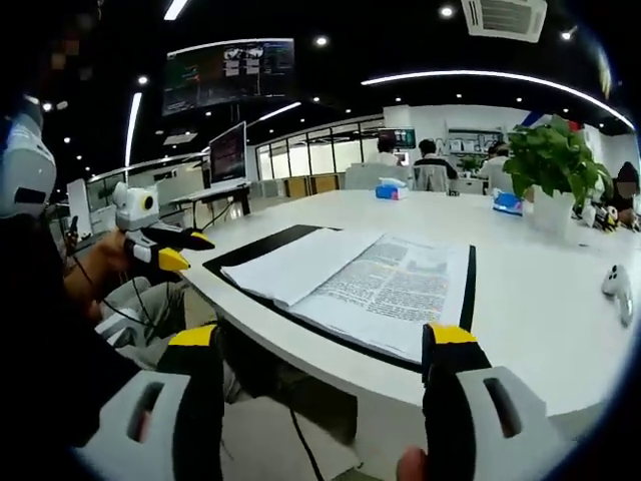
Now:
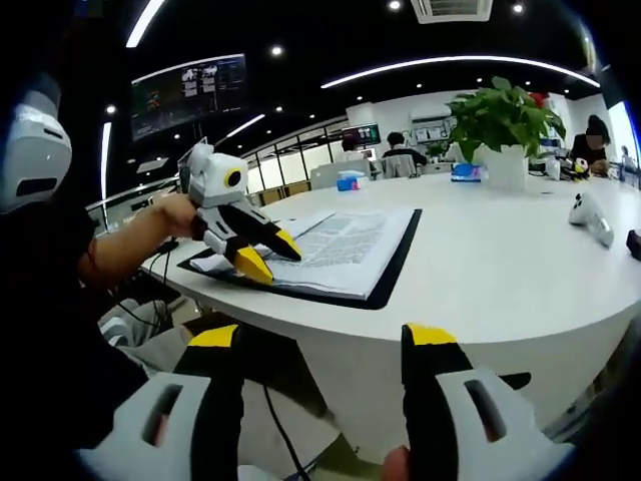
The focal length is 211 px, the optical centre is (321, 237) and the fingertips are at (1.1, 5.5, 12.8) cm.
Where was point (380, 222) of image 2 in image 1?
[441, 263]
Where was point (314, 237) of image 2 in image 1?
[374, 267]
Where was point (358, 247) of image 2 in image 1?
[428, 297]
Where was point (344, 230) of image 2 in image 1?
[403, 263]
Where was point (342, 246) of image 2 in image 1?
[407, 288]
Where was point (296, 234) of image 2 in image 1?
[352, 257]
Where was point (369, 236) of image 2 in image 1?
[435, 283]
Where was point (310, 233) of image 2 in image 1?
[367, 260]
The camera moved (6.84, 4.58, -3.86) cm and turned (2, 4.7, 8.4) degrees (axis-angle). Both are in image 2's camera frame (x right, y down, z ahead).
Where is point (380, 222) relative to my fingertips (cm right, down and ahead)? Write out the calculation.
Match in image 1: (441, 263)
Lens distortion: too large to triangulate
Depth ≈ 35.0 cm
Right of the camera ≈ 10.0 cm
Down from the camera ≈ -2.5 cm
Offset = (right, down, depth) - fingertips = (10.0, -2.5, 35.0) - (1.1, 5.5, 12.8) = (8.9, -8.0, 22.2) cm
If I closed now, would that point be between the fingertips? no
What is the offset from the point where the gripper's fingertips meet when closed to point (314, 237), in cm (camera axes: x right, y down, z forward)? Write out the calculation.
Match in image 1: (374, 267)
Lens distortion: small
Corrected for the turn = (374, 267) rotated by (-2, -4.7, -8.4) degrees = (360, 267)
Disparity in x = 360 - 314 = 46 px
Pixels from centre = 360 - 321 = 39 px
Depth = (focal length * move right - pixels from centre * move ahead) / disparity = (211 * 6.84 - 39 * (-3.86)) / 46 = (1443.24 - (-150.54)) / 46 = 1593.78 / 46 = 34.6 cm
Right of the camera = (x - centre x) * depth / focal length = (314 - 321) * 34.6 / 211 = -1.1 cm
Down from the camera = (y - centre y) * depth / focal length = (237 - 237) * 34.6 / 211 = 0.0 cm
Offset = (right, down, depth) - fingertips = (-1.1, 0.0, 34.6) - (1.1, 5.5, 12.8) = (-2.2, -5.5, 21.8) cm
If I closed now, would that point be between the fingertips? no
